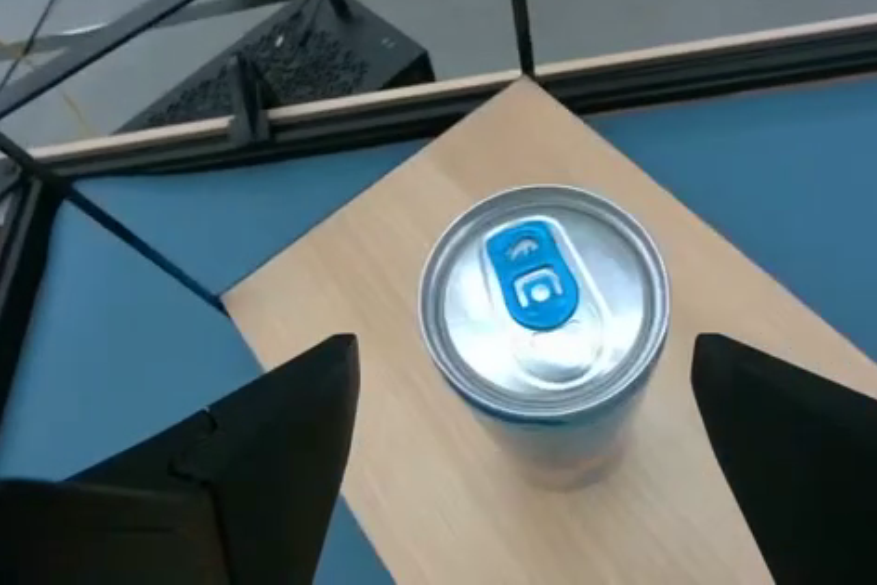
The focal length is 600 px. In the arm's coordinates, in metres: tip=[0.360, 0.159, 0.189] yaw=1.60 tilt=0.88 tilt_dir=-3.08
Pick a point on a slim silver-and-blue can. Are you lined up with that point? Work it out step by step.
Slim silver-and-blue can: at (543, 329)
Where the gripper would land if it went straight down: (521, 399)
Offset right in the image ≈ 0.005 m
Offset up in the image ≈ 0.014 m
Image right, in the arm's axes = (cos(yaw), sin(yaw)) = (cos(1.60), sin(1.60)) = (-0.029, 1.000)
Image up, in the arm's axes = (-sin(yaw), cos(yaw)) = (-1.000, -0.029)
Move = offset right * image right + offset up * image up = 0.005 * (-0.029, 1.000) + 0.014 * (-1.000, -0.029) = (-0.014, 0.005) m
Goal = tip + move = (0.360, 0.159) + (-0.014, 0.005) = (0.346, 0.164) m
Distance to move = sqrt((-0.014)^2 + 0.005^2) = 0.015 m
Lined up (within 0.02 m)? 0.015 < 0.02, so yes
